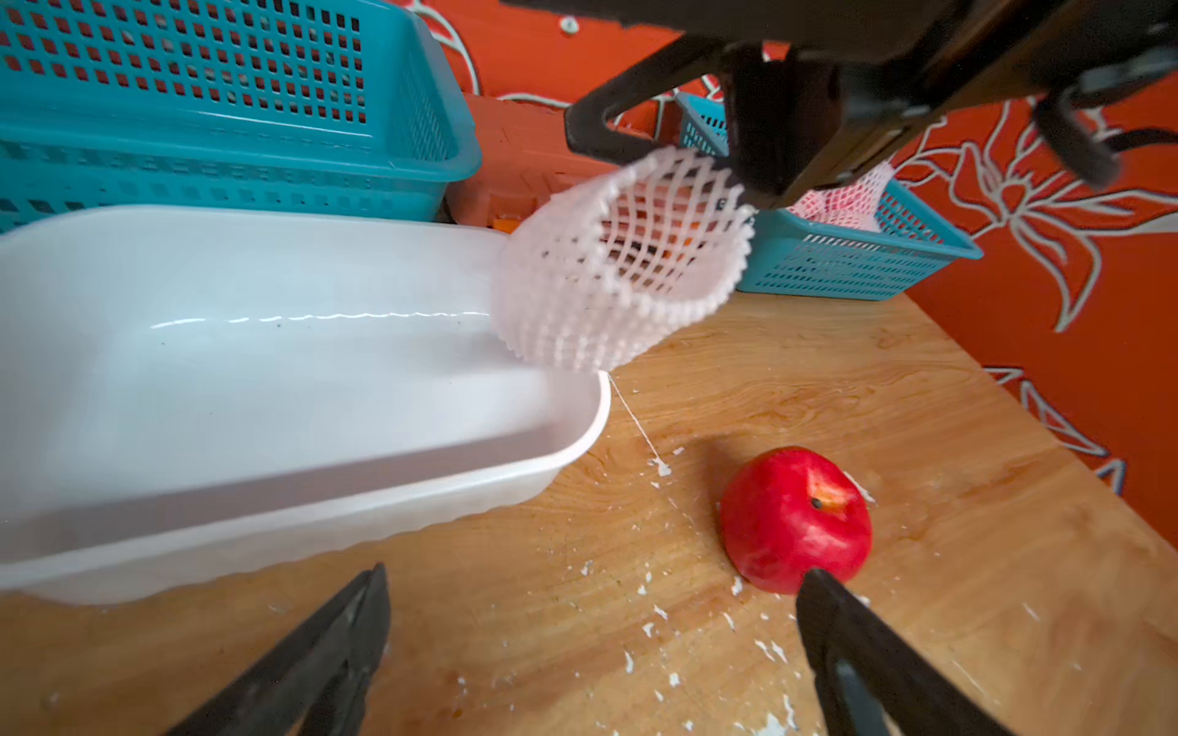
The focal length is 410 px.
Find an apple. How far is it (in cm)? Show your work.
Location: (797, 519)
Edge pixels: (720, 537), (866, 501)
Span in pixels = √((866 - 720)² + (537 - 501)²) = 150 px
True span ≈ 8.1 cm
Depth = focal length × true span / span in pixels = 410 × 8.1 / 150 = 22.1 cm
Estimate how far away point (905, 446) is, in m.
0.38
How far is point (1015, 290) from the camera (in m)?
0.58
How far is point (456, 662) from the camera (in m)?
0.18
